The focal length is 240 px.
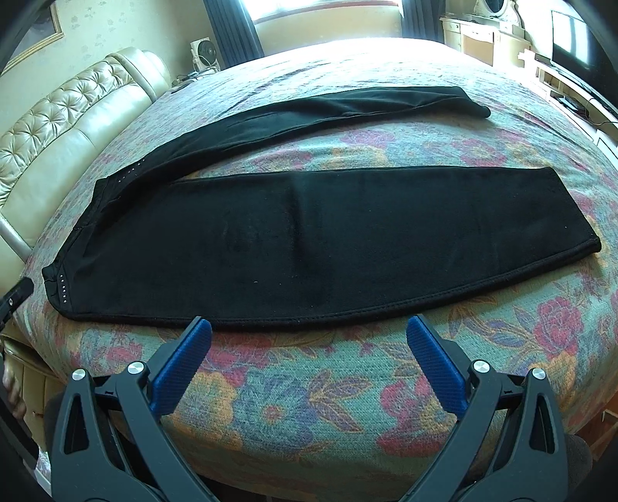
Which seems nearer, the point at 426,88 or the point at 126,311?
the point at 126,311

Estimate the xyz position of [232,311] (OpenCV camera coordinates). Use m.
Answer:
(-0.061, 0.047, 0.177)

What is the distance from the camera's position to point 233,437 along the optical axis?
0.397 ft

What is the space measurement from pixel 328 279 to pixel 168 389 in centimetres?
13.3

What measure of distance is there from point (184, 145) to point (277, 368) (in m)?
0.46

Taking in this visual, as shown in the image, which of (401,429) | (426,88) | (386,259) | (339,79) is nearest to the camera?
(401,429)

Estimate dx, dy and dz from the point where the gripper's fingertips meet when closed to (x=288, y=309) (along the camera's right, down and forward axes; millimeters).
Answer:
(-17, 6, 40)

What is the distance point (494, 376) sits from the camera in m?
0.05

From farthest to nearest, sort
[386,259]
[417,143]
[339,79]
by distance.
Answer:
[339,79] > [417,143] > [386,259]

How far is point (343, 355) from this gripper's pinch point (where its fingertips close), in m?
0.04

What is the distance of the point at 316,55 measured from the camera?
29.79 inches

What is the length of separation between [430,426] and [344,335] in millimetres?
88

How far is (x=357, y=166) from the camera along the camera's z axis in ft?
0.81

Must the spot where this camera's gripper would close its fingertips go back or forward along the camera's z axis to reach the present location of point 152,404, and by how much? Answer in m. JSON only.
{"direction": "back", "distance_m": 0.077}

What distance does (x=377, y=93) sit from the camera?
13.01 inches

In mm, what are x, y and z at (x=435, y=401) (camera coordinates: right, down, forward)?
(79, 95, 113)

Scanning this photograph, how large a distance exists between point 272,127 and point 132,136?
0.88 m

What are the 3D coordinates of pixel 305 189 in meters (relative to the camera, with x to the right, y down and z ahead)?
(-0.005, -0.063, 0.236)

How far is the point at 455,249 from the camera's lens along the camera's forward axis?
167 mm

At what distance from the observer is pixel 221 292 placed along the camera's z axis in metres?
0.19

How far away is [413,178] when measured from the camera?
218 millimetres

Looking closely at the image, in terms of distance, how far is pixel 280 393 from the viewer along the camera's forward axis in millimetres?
138

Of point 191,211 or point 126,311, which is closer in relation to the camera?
point 126,311

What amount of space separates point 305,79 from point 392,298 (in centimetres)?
60.2

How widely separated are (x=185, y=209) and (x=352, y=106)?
0.28 m

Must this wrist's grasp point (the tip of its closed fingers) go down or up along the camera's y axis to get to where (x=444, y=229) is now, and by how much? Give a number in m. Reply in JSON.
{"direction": "up", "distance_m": 0.055}

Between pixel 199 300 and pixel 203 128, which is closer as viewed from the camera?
pixel 199 300
